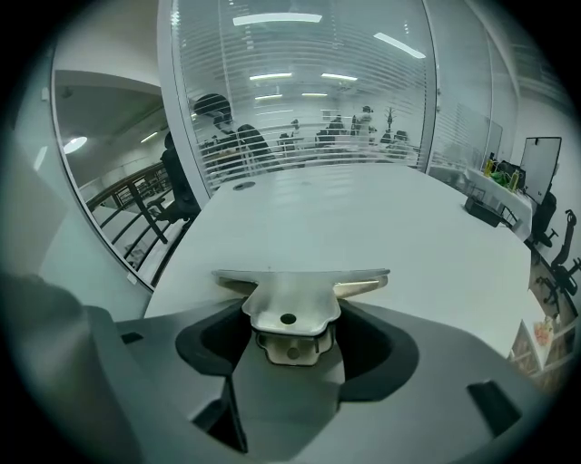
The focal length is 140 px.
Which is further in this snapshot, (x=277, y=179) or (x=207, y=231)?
(x=277, y=179)

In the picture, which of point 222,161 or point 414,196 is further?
point 222,161

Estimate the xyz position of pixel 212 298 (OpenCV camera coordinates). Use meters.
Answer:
(-0.086, 0.071, 0.128)

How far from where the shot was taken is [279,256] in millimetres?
164

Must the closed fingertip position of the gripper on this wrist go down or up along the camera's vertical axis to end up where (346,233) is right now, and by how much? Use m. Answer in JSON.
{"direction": "up", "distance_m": 0.053}

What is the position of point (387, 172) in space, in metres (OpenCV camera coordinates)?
(0.331, -0.212, 0.399)

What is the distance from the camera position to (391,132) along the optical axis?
17.13 inches

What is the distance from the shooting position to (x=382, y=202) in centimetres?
24.6

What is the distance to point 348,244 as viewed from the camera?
6.68 inches

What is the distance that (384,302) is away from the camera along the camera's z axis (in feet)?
0.37

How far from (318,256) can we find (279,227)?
0.266ft

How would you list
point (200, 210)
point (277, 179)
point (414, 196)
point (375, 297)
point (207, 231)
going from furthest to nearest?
point (200, 210) > point (277, 179) > point (414, 196) > point (207, 231) > point (375, 297)

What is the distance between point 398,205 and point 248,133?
0.48 metres

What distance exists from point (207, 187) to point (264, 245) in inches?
17.19

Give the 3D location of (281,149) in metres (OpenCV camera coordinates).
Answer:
(-0.036, -0.296, 0.441)

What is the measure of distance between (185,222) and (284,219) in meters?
1.95

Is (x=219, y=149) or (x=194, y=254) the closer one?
(x=194, y=254)

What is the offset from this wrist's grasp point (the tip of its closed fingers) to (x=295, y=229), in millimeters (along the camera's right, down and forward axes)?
(12, -58, 95)

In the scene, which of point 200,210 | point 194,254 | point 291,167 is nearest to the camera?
point 194,254

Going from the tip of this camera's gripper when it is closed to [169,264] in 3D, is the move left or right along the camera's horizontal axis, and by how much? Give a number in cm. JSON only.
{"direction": "left", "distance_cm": 17.7}

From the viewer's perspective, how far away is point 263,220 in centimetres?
22.8

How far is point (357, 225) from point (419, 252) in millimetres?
97

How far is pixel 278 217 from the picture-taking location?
233 millimetres

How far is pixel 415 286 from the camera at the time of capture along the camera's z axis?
109 mm

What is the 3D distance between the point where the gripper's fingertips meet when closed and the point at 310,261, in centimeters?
5.9

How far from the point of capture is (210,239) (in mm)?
200

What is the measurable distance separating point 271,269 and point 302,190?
0.718ft
